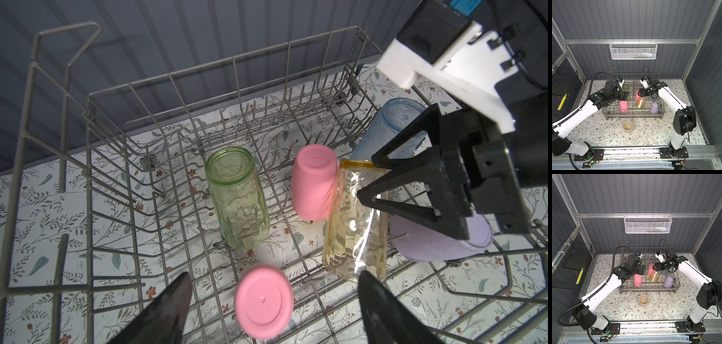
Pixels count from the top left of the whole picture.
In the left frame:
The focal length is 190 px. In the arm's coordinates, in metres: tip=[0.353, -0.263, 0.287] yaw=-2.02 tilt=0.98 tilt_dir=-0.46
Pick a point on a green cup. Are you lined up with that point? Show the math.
Green cup: at (237, 196)
Spot straight below the gripper: (271, 286)
Error right in the picture ≈ -0.039 m
Error up in the picture ≈ 0.086 m
Picture right, in the arm's axes = (cos(yaw), sin(yaw)) = (cos(-2.02), sin(-2.02)) = (-0.434, -0.901)
Picture up, in the arm's axes = (-sin(yaw), cos(yaw)) = (0.901, -0.434)
Move = error right × picture right + error up × picture up = -0.039 × (-0.434, -0.901) + 0.086 × (0.901, -0.434) = (0.094, -0.002) m
New position = tip + move = (0.353, -0.263) + (0.094, -0.002) = (0.447, -0.265) m
Length of the move = √(0.094² + (-0.002)²) = 0.094 m
Lined up (within 0.02 m)? 0.094 ≥ 0.02, so no
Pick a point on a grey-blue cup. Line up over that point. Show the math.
Grey-blue cup: at (391, 128)
Spot straight below the gripper: (271, 286)
Error right in the picture ≈ 0.163 m
Error up in the picture ≈ 0.172 m
Picture right, in the arm's axes = (cos(yaw), sin(yaw)) = (cos(-2.02), sin(-2.02)) = (-0.434, -0.901)
Picture up, in the arm's axes = (-sin(yaw), cos(yaw)) = (0.901, -0.434)
Move = error right × picture right + error up × picture up = 0.163 × (-0.434, -0.901) + 0.172 × (0.901, -0.434) = (0.084, -0.222) m
New position = tip + move = (0.353, -0.263) + (0.084, -0.222) = (0.437, -0.485) m
Length of the move = √(0.084² + (-0.222)²) = 0.237 m
Already lined up (within 0.02 m)? 0.237 ≥ 0.02, so no
